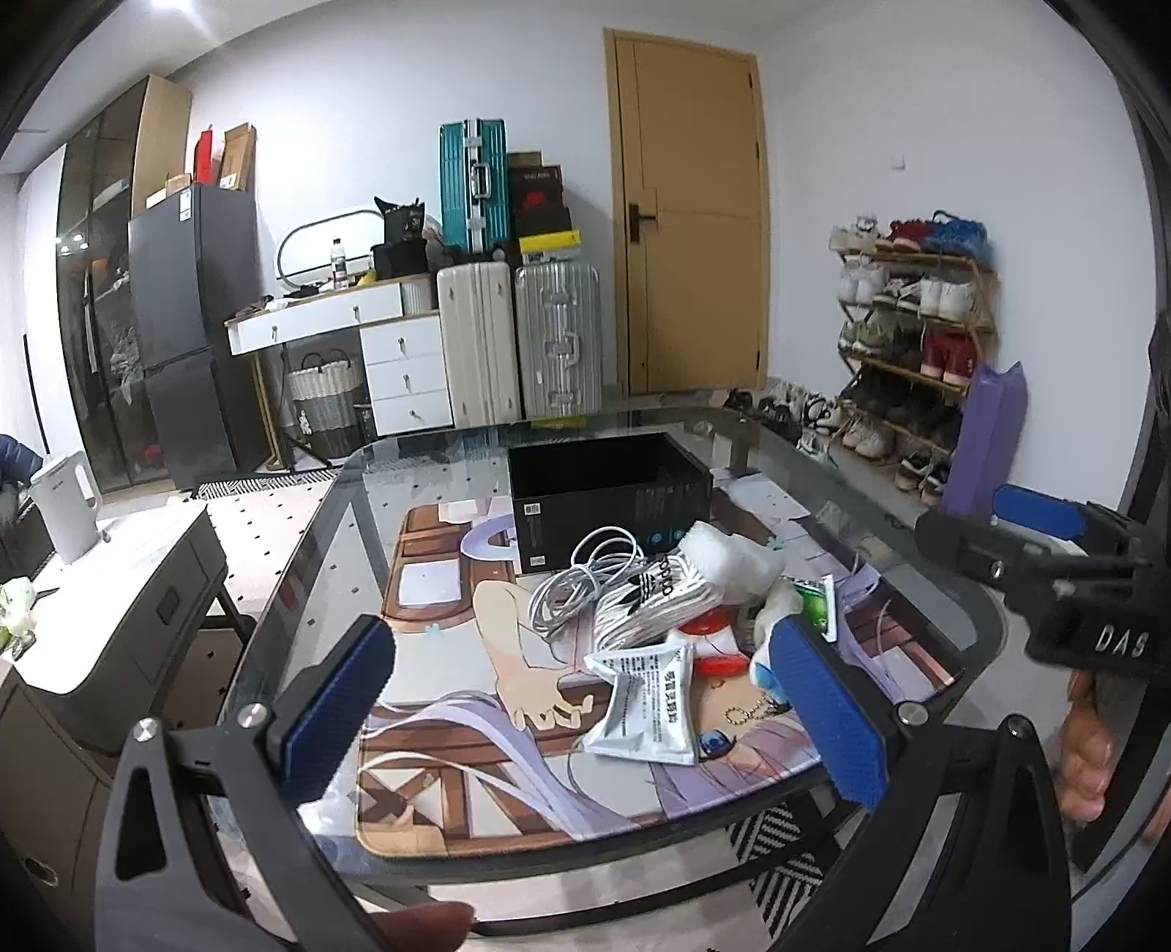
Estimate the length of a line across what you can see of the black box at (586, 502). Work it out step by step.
Actual size ≈ 17.1 cm
Opposite edges: (513, 511), (711, 487)
Apparent size = sqrt((711 - 513)^2 + (511 - 487)^2) = 199 px
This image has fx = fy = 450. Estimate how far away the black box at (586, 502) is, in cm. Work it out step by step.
Depth = focal length * actual size / apparent size = 450 * 17.1 / 199 = 38.7 cm
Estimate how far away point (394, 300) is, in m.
1.566
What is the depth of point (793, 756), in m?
0.209
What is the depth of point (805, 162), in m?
1.674
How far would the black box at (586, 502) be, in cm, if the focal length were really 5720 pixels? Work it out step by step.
Depth = focal length * actual size / apparent size = 5720 * 17.1 / 199 = 491.5 cm
